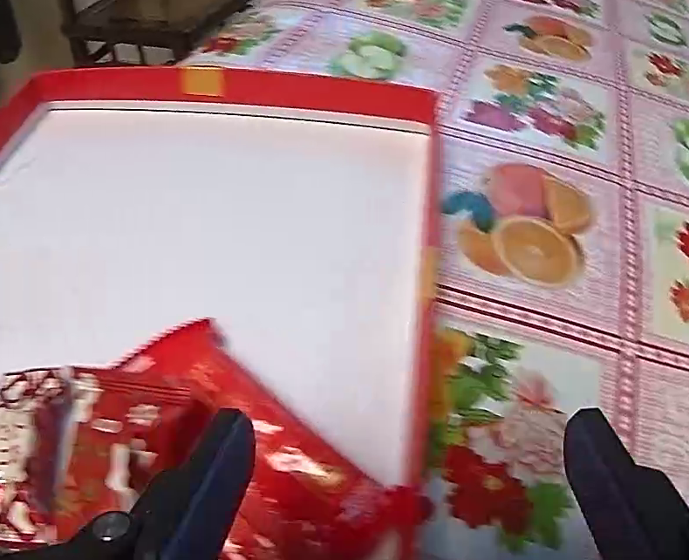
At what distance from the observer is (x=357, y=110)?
0.940 ft

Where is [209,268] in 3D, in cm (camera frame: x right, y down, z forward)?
(-5.9, -0.5, 22.9)

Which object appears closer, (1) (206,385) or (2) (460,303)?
(1) (206,385)

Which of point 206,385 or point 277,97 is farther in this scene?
point 277,97

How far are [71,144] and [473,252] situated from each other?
239 mm

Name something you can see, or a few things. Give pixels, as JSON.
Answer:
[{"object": "tray", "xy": [421, 232]}]

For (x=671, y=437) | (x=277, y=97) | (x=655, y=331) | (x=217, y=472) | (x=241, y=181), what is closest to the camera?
(x=217, y=472)

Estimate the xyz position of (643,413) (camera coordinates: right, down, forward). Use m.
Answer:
(0.123, 0.057, 0.194)

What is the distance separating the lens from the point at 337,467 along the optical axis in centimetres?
16.1

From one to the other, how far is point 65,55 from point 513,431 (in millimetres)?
1997

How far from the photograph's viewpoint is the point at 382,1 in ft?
1.394

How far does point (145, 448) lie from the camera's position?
14.5 cm

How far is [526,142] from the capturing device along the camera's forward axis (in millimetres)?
305

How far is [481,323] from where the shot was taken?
0.224m

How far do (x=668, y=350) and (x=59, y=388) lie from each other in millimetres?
254

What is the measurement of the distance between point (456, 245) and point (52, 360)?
0.624 feet

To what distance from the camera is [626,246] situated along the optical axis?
252 mm

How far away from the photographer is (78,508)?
0.139m
